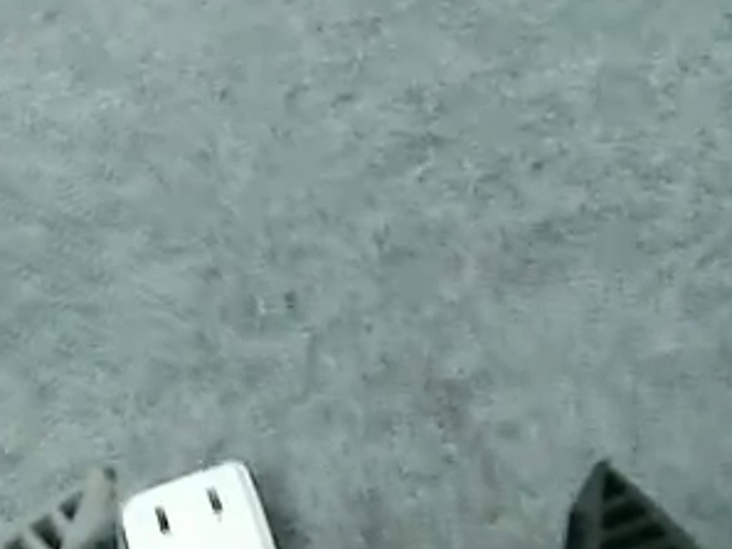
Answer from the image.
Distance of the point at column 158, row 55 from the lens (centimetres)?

38 centimetres

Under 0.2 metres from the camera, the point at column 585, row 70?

No

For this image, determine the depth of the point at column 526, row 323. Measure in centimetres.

28 centimetres

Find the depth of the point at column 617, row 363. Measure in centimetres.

27 centimetres

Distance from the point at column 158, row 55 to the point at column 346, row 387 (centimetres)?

16 centimetres

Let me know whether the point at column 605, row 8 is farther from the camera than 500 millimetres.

No

